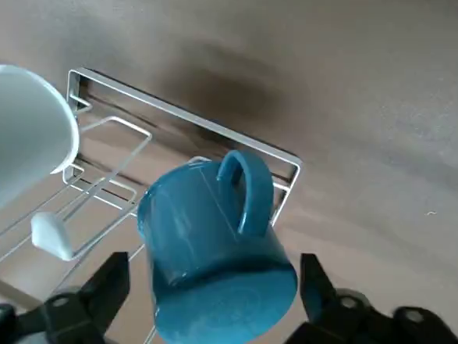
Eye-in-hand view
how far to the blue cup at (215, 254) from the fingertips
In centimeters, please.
About 3.7 centimeters.

